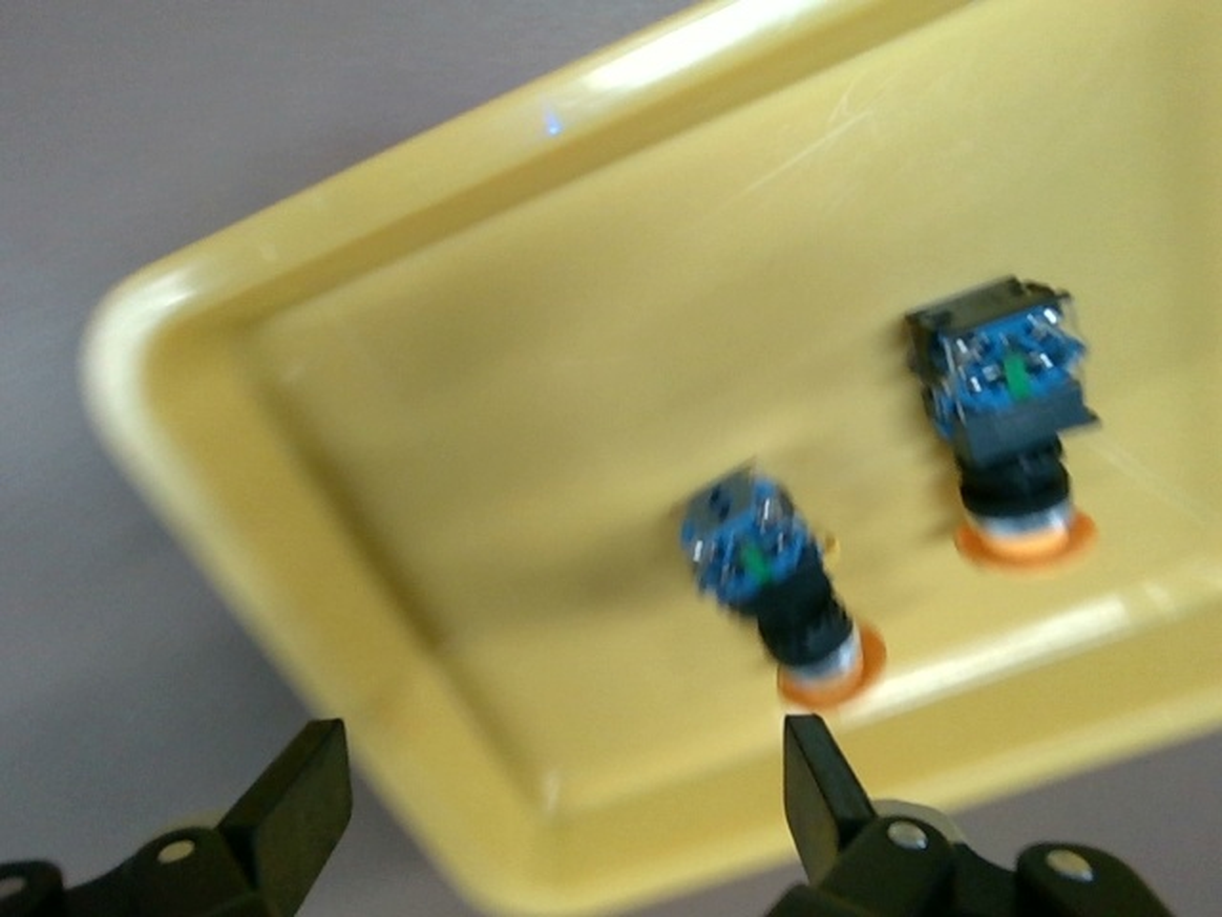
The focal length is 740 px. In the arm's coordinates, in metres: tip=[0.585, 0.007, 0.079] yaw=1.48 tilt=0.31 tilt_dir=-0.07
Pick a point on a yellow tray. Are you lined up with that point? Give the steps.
Yellow tray: pixel (461, 383)
Going straight down, the gripper lands at: (577, 533)
Offset right in the image ≈ -0.033 m
Offset up in the image ≈ 0.053 m
Image right, in the arm's axes = (cos(yaw), sin(yaw)) = (cos(1.48), sin(1.48)) = (0.091, 0.996)
Image up, in the arm's axes = (-sin(yaw), cos(yaw)) = (-0.996, 0.091)
Move = offset right * image right + offset up * image up = -0.033 * (0.091, 0.996) + 0.053 * (-0.996, 0.091) = (-0.056, -0.028) m
New position = tip + move = (0.585, 0.007) + (-0.056, -0.028) = (0.529, -0.021) m
Distance to move = sqrt((-0.056)^2 + (-0.028)^2) = 0.063 m
Lined up (within 0.02 m)? 0.063 >= 0.02, so no
